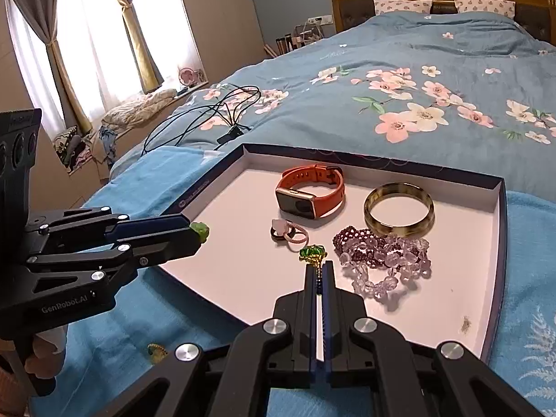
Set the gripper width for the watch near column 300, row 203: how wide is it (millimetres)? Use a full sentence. The real-world width of the watch near column 300, row 203 is close to 63 millimetres.
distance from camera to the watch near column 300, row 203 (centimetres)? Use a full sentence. In camera coordinates, the watch near column 300, row 203 has a depth of 24.8 centimetres.
